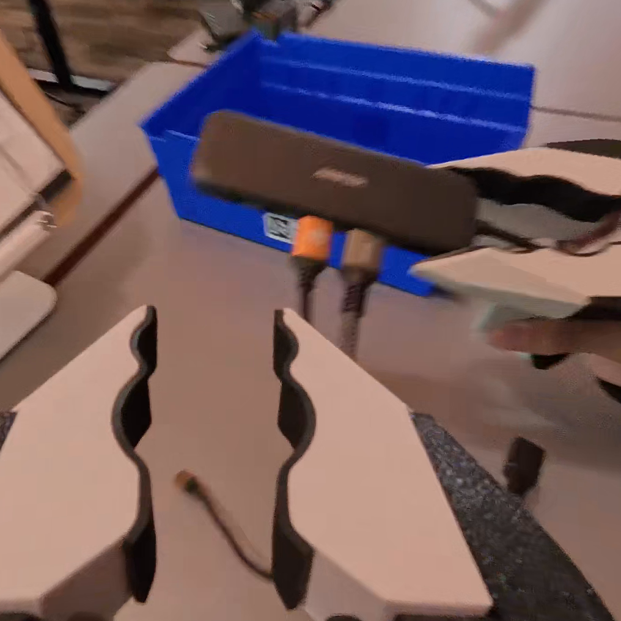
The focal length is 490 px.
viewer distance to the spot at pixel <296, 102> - 59.3 cm
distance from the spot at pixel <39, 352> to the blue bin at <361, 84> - 41.8 cm
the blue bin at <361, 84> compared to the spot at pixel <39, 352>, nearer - the spot at pixel <39, 352>
